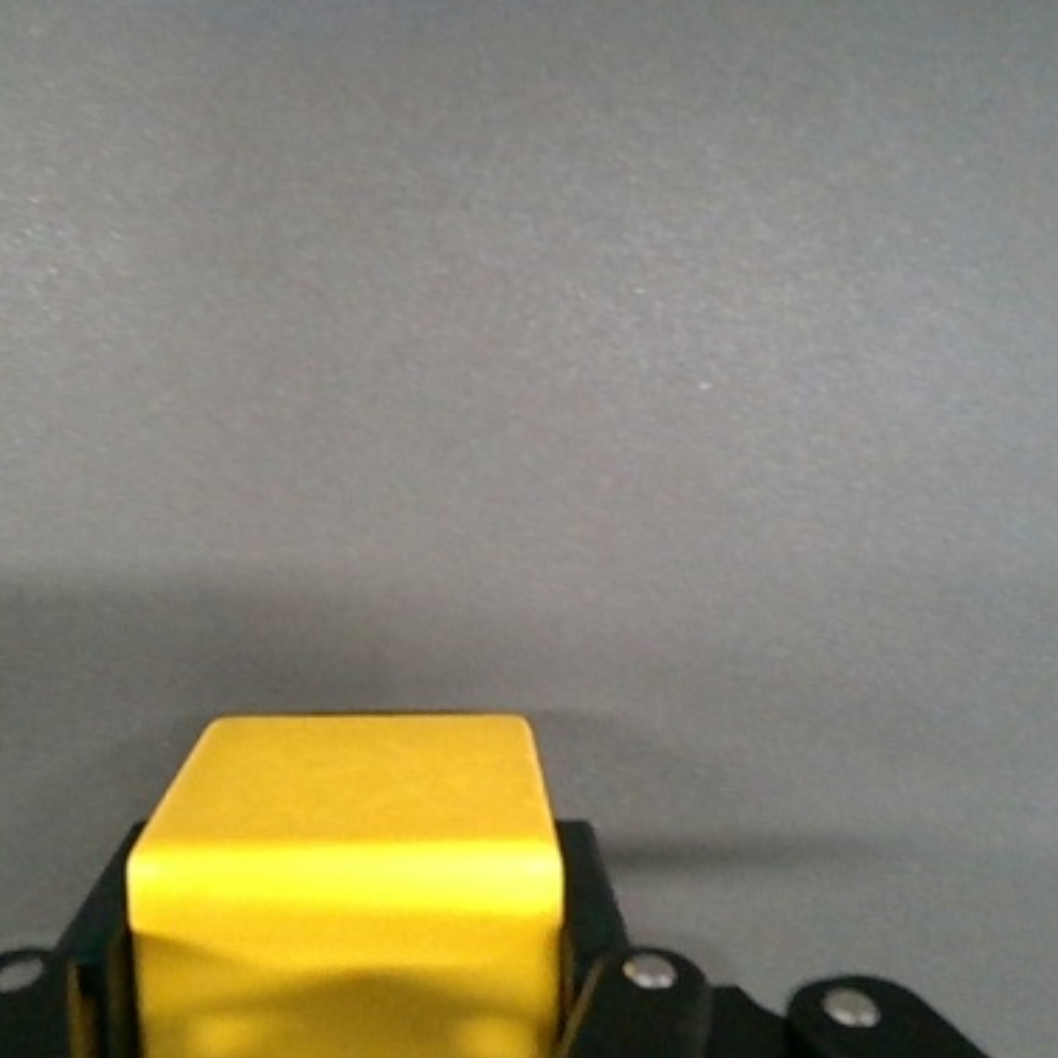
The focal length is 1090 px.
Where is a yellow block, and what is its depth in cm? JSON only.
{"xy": [350, 882], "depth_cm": 11.9}
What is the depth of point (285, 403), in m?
0.181
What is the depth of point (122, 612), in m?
0.182
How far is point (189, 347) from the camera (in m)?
0.180
